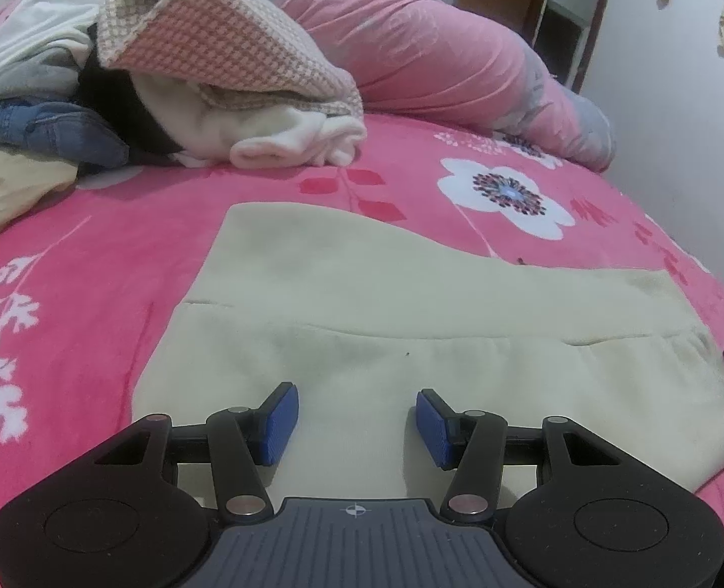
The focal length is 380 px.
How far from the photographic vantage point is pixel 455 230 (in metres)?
0.373

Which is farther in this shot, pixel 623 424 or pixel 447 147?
pixel 447 147

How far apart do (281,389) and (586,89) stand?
2235 mm

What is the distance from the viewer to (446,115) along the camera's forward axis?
0.683 meters

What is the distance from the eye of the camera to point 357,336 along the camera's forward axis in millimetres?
169

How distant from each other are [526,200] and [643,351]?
349 mm

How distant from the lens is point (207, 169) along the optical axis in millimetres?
371

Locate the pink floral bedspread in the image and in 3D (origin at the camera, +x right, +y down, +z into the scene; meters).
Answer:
(105, 239), at (-0.199, -0.044, 0.242)

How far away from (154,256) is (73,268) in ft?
0.210

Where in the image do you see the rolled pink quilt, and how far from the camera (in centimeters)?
(431,53), 55.8 centimeters

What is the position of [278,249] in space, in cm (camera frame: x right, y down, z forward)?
(-4.6, -2.5, 20.5)

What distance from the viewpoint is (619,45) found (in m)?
1.253

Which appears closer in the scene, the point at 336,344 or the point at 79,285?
the point at 336,344

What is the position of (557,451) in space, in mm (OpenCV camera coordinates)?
(46, 36, 74)

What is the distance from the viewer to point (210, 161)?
0.379 meters

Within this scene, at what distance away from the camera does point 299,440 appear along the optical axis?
12.6cm

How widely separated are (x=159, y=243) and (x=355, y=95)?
389mm

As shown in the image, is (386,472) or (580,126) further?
(580,126)

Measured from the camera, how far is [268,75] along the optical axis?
1.097 ft

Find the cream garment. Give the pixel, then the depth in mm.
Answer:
[406, 319], 184 mm
